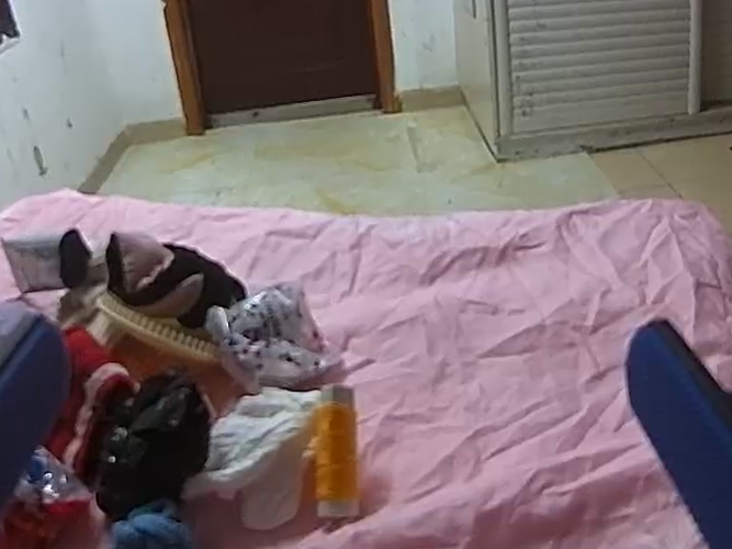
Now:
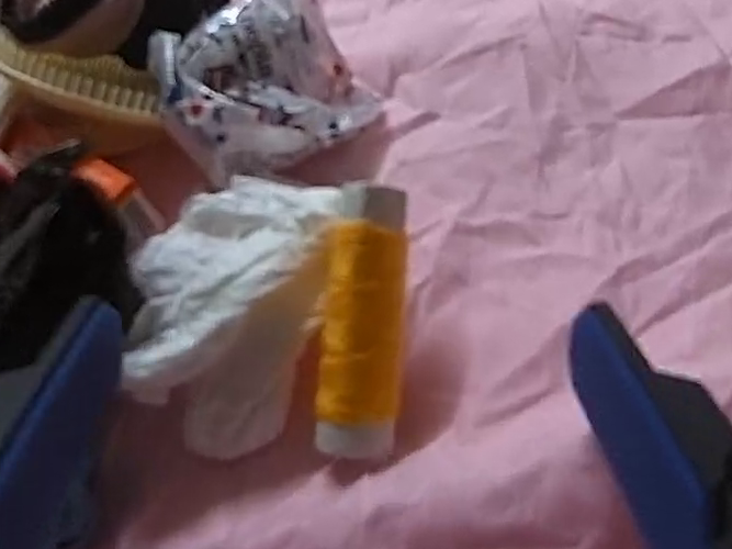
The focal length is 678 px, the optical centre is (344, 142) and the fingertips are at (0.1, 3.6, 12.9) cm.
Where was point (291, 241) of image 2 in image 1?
[297, 415]
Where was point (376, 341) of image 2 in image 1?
[345, 459]
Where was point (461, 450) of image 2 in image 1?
[395, 511]
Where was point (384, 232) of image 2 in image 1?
[344, 407]
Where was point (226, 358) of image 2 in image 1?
[267, 471]
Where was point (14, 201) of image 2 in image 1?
[139, 396]
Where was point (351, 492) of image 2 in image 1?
[340, 530]
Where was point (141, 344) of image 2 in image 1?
[219, 468]
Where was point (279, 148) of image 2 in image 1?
[288, 374]
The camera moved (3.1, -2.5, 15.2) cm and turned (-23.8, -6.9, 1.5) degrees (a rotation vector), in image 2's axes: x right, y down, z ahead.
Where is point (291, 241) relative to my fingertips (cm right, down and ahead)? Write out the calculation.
Same point in image 1: (297, 415)
Lens distortion: too large to triangulate
Depth by eye ~ 14.6 cm
Right of the camera = (x - centre x) * depth / focal length = (291 - 344) * 14.6 / 678 = -1.1 cm
Down from the camera = (y - centre y) * depth / focal length = (241 - 142) * 14.6 / 678 = 2.1 cm
From the fingertips = (right, down, depth) - fingertips = (-1.1, 2.1, 14.6) - (0.1, 3.6, 12.9) = (-1.2, -1.5, 1.7) cm
If I closed now, would that point be between the fingertips? no
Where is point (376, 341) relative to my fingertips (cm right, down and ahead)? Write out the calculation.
Same point in image 1: (345, 459)
Lens distortion: too large to triangulate
Depth by eye ~ 13.3 cm
Right of the camera = (x - centre x) * depth / focal length = (376 - 344) * 13.3 / 678 = 0.6 cm
Down from the camera = (y - centre y) * depth / focal length = (341 - 142) * 13.3 / 678 = 3.9 cm
From the fingertips = (right, down, depth) - fingertips = (0.6, 3.9, 13.3) - (0.1, 3.6, 12.9) = (0.5, 0.3, 0.4) cm
If I closed now, would that point be between the fingertips? yes
